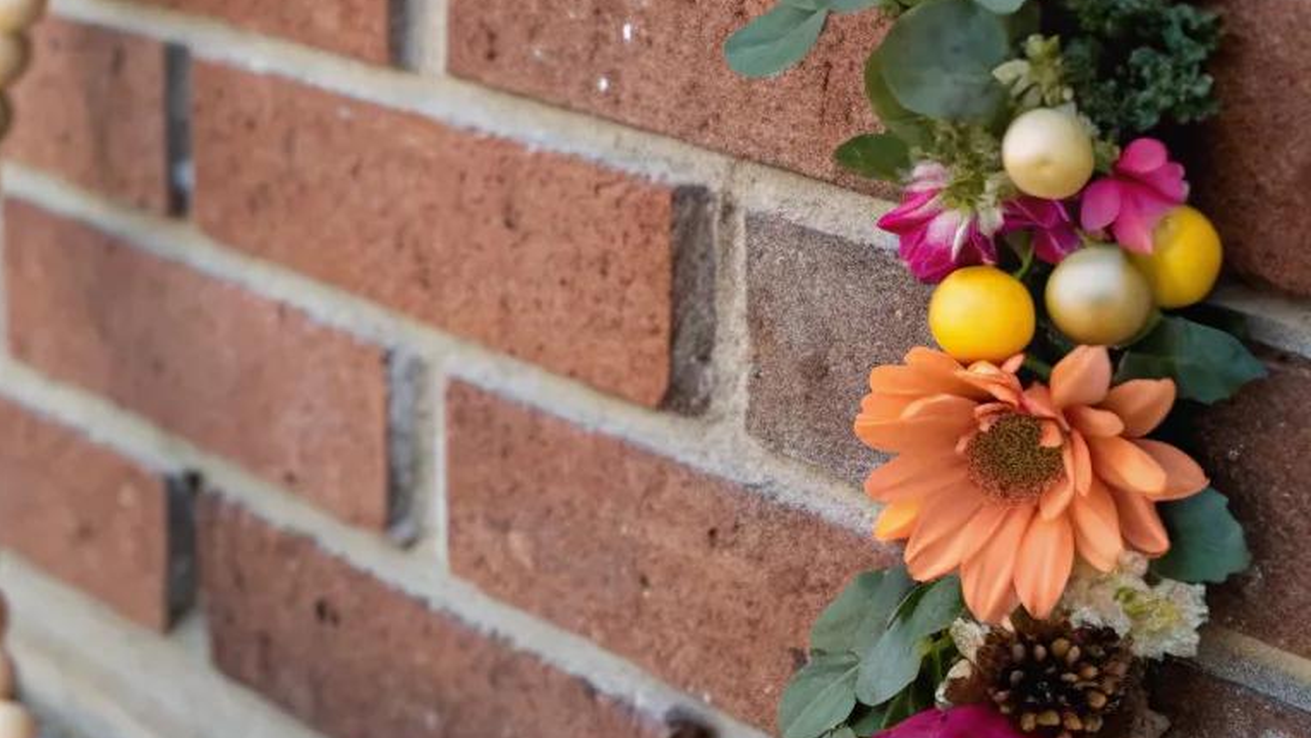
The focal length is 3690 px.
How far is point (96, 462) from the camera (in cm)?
115.8
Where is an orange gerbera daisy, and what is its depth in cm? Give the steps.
Location: (1020, 472)
Edge pixels: (853, 431), (1203, 486)
Span in pixels = sqrt((1203 - 853)^2 + (486 - 431)^2) = 354 px
Physical span: about 7.4 cm
Distance = focal length * physical span / span in pixels = 3690 * 7.4 / 354 = 77.1 cm
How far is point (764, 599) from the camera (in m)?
0.906
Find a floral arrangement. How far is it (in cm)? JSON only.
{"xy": [977, 170], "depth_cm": 77.5}
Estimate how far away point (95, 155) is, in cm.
113.2
